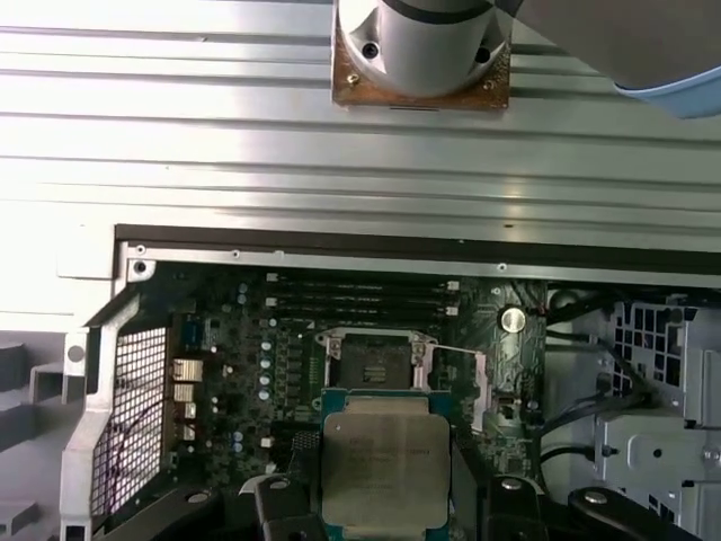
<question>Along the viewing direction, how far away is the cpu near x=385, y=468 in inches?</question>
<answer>The depth is 5.9 inches.</answer>
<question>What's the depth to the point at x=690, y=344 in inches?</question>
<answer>That's 11.7 inches.</answer>
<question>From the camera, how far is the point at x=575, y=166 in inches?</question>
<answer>The camera is 15.9 inches from the point at x=575, y=166.</answer>
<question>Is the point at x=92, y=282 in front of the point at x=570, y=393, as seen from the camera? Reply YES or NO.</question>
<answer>YES</answer>
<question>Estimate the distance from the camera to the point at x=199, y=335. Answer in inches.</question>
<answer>The camera is 14.7 inches from the point at x=199, y=335.</answer>
